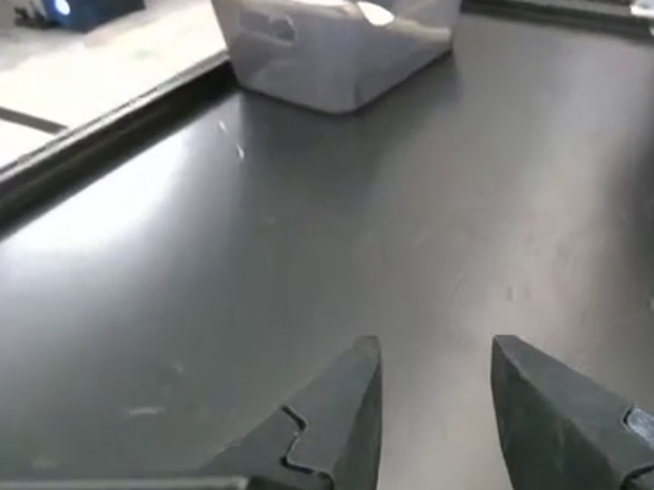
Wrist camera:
Need to know if the point at (391, 152) is further from the camera than the point at (604, 415).
Answer:
Yes
Which sits closer to the camera, the point at (197, 309) or the point at (494, 46), in this frame?
Answer:
The point at (197, 309)
Could you estimate how far the point at (541, 332) is from the camera (metres)? Roughly is fine.
Answer:
0.25 metres
Which is closest to the camera between the point at (606, 267) and the point at (13, 13)?
Answer:
The point at (606, 267)
